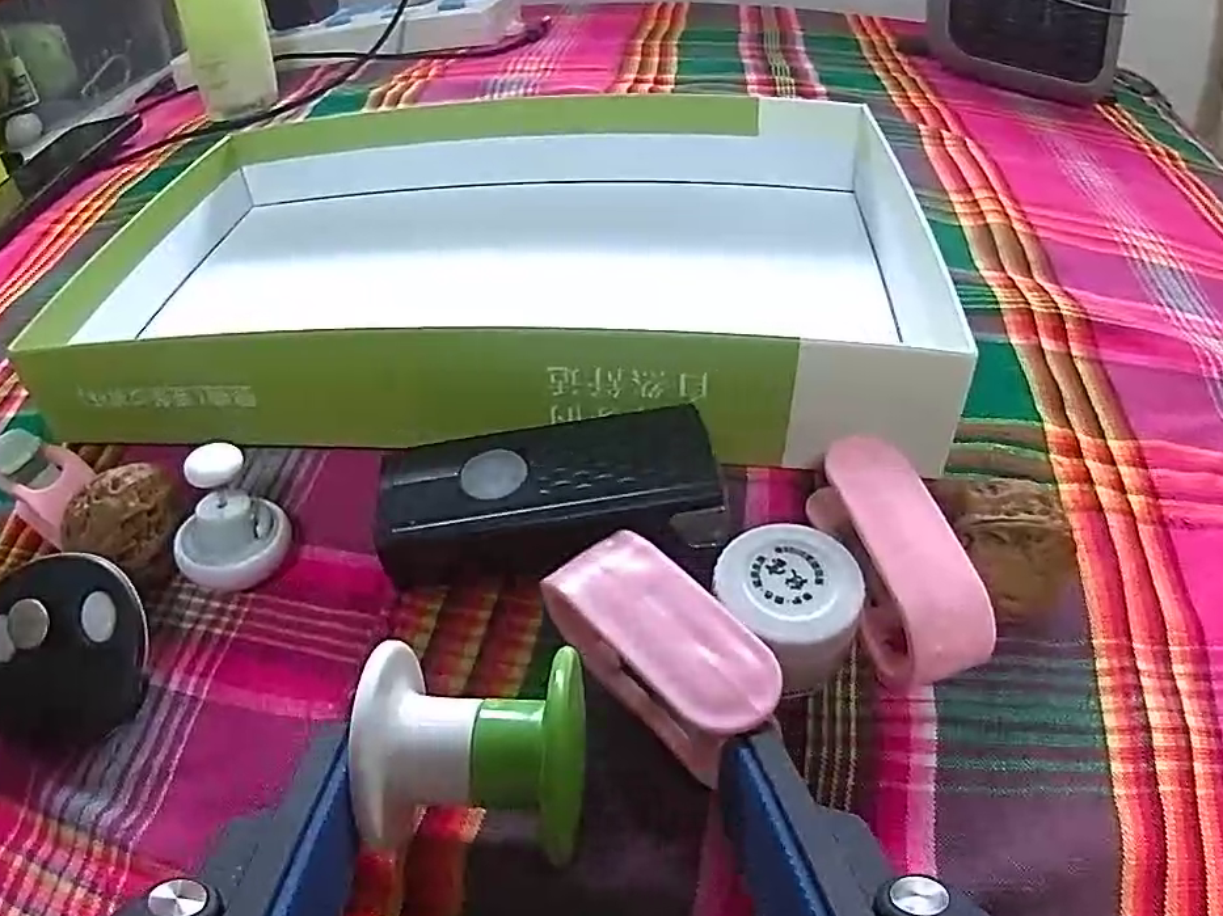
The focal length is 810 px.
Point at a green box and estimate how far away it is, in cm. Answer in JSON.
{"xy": [401, 277], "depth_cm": 24.1}
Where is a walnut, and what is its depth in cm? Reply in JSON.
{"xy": [1013, 531], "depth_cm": 12.7}
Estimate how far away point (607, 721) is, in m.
0.139
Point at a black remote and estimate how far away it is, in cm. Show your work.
Position in the image: (518, 502)
Endpoints: (377, 504), (723, 487)
Apparent span = √((723 − 377)² + (504 − 487)²) = 346 px
Real span ≈ 6.5 cm
Distance from the camera = focal length × real span / apparent span = 810 × 6.5 / 346 = 15.2 cm
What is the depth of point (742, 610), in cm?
12.9
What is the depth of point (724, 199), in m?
0.254
